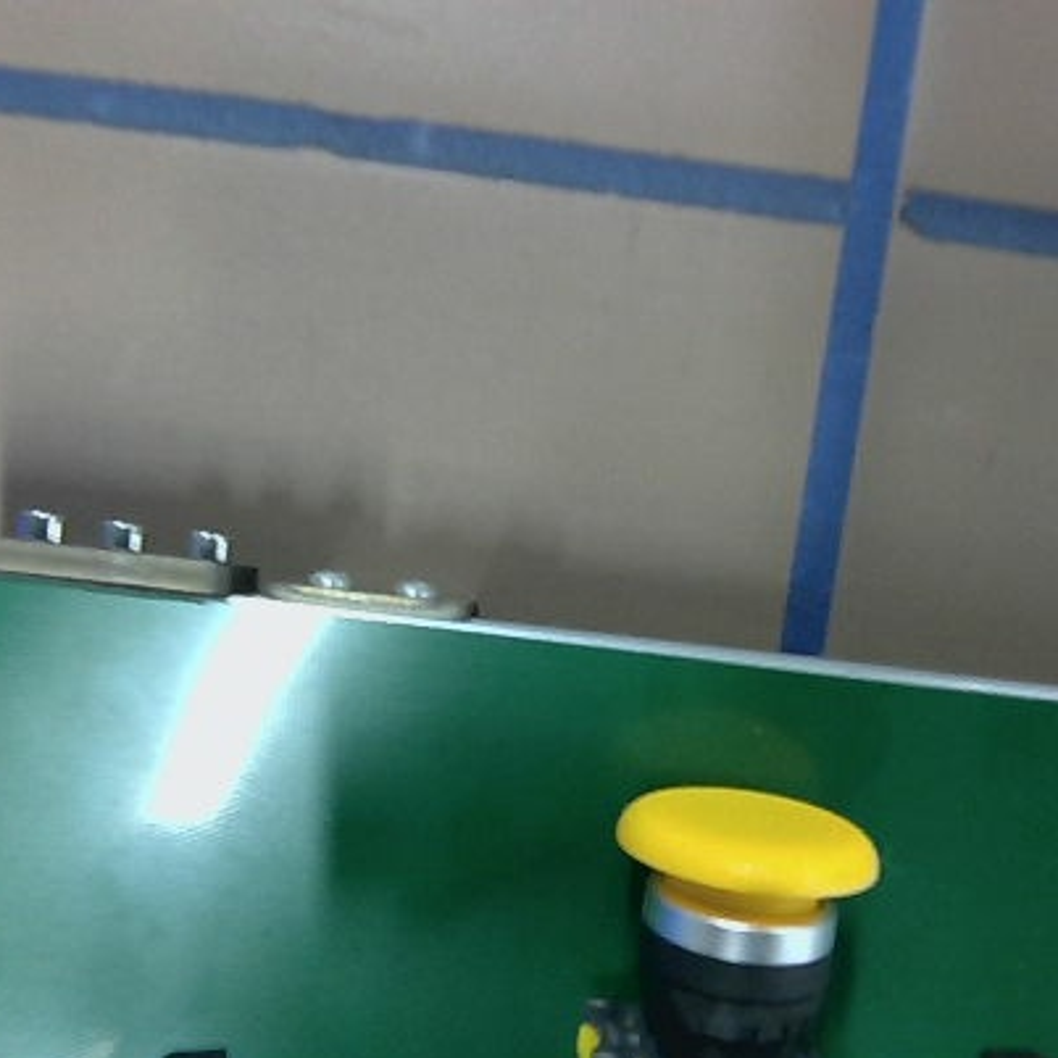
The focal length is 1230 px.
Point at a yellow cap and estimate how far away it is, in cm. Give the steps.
Location: (738, 854)
Opposite edges: (620, 834), (877, 876)
Apparent span = √((877 - 620)² + (876 - 834)²) = 260 px
Physical span ≈ 4.5 cm
Depth = focal length · physical span / apparent span = 1230 · 4.5 / 260 = 21.3 cm
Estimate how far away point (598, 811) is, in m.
0.220
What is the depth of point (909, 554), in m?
0.280
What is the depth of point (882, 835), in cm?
22.0
